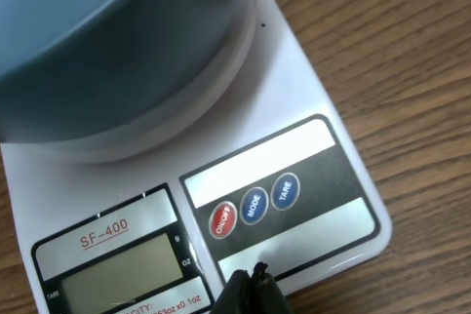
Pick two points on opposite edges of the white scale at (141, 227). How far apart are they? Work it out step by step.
Physical span ~ 15.2 cm
Opposite edges: (26, 270), (337, 115)
Span in pixels = sqrt((337 - 26)**2 + (270 - 115)**2) = 347 px
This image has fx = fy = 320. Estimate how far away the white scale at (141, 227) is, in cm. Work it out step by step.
Distance from the camera = focal length * physical span / span in pixels = 320 * 15.2 / 347 = 14.0 cm
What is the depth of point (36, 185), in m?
0.145
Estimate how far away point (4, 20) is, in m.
0.142
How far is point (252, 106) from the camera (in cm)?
14.0
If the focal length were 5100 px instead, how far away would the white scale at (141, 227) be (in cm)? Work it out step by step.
Distance from the camera = focal length * physical span / span in pixels = 5100 * 15.2 / 347 = 223.4 cm
